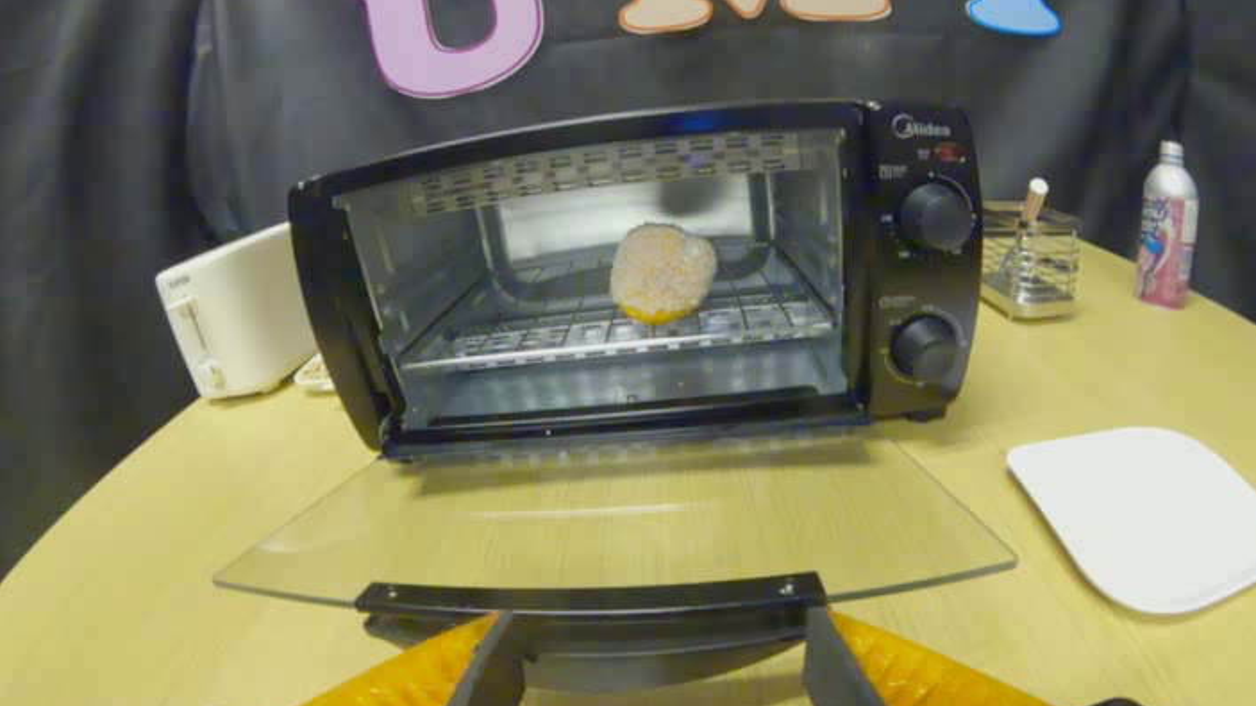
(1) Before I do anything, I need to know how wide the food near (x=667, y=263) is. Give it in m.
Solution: 0.054 metres
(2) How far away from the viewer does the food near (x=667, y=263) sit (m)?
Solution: 0.305 metres
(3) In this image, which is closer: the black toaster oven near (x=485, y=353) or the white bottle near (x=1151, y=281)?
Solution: the black toaster oven
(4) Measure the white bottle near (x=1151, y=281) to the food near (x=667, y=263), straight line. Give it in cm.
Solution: 53.2 centimetres
